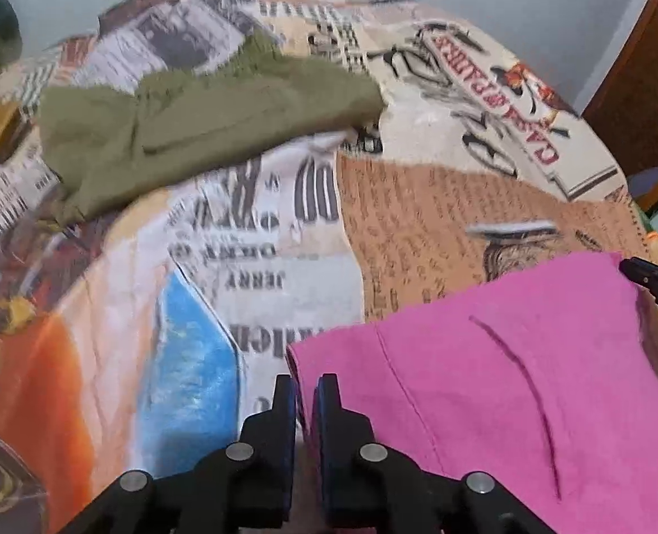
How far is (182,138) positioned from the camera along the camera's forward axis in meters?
0.236

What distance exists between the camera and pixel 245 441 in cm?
7.8

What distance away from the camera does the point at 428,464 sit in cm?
10.2

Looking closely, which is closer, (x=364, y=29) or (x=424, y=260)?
(x=424, y=260)

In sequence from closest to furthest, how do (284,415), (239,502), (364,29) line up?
(239,502)
(284,415)
(364,29)

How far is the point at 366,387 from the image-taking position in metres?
0.121

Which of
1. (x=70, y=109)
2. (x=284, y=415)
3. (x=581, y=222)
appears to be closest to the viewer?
(x=284, y=415)

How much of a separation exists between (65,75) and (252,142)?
63.8 cm

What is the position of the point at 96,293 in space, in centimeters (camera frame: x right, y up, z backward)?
(-12.8, -1.2, -15.9)

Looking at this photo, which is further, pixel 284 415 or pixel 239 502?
pixel 284 415

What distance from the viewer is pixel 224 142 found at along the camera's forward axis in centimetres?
22.9

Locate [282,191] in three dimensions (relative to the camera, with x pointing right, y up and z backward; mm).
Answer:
(-31, 52, -230)

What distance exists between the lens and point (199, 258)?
187mm

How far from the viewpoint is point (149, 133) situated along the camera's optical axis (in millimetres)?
251

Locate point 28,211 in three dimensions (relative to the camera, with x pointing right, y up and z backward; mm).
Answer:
(-243, 53, -200)

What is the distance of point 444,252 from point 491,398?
0.117m

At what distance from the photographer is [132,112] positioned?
270 millimetres

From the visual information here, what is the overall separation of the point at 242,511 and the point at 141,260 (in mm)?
157

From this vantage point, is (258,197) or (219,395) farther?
(258,197)

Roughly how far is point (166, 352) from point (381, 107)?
0.231 meters

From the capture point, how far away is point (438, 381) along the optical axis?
0.128 metres

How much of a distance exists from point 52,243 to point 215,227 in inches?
5.63

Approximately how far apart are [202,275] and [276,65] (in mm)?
239
